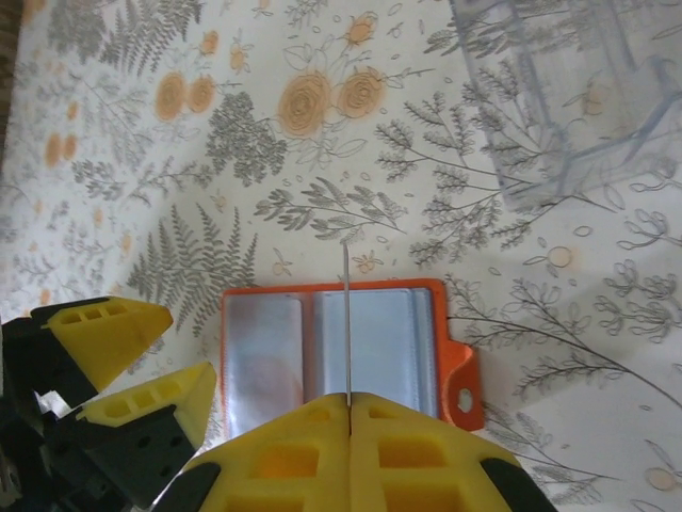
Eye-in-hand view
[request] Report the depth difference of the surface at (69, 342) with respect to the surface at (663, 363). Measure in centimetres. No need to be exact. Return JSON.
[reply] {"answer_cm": 7}
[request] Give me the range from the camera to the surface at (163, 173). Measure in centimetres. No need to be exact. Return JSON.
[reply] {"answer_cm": 34}
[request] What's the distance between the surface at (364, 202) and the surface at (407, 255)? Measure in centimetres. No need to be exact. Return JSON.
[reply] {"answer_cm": 4}
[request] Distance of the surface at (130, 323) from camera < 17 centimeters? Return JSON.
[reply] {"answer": false}
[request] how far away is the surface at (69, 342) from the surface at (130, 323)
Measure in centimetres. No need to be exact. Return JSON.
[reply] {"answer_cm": 3}
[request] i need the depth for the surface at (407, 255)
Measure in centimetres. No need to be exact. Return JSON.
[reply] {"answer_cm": 22}
